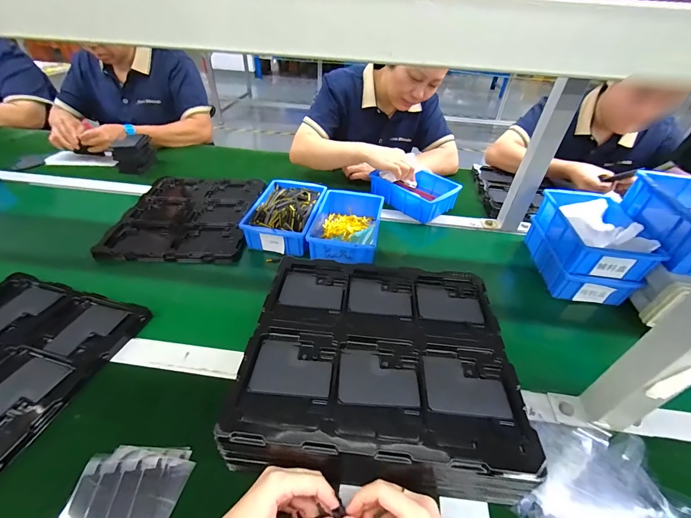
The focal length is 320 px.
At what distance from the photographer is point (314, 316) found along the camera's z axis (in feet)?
1.425

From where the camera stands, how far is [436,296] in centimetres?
47.6

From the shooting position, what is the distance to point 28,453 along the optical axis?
0.367 m

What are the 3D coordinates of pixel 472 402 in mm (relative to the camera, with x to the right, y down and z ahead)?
(141, 160, 352)

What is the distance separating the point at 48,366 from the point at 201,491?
0.969 feet

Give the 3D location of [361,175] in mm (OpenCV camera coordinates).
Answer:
(46, -238, 895)

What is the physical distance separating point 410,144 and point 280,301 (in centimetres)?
76.6

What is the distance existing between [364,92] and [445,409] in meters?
0.882

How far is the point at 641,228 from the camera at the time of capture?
55.6 centimetres

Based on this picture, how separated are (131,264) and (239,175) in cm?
45.1

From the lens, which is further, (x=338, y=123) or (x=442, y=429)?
(x=338, y=123)

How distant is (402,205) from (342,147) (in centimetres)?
21.5

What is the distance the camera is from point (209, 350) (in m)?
0.488

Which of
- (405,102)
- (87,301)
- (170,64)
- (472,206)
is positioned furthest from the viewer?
(170,64)

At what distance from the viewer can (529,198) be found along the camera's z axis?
0.712m

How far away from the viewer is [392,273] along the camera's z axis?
1.687 feet

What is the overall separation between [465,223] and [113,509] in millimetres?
802

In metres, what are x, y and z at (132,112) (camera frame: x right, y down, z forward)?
(-0.738, -0.507, 1.095)

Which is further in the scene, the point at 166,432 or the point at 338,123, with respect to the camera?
the point at 338,123

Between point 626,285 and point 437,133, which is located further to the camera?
point 437,133

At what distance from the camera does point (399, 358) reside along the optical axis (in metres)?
0.391

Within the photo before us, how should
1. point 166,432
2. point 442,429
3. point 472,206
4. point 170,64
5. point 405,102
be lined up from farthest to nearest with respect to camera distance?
point 170,64 → point 405,102 → point 472,206 → point 166,432 → point 442,429

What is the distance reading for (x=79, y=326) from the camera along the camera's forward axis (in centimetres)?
49.5
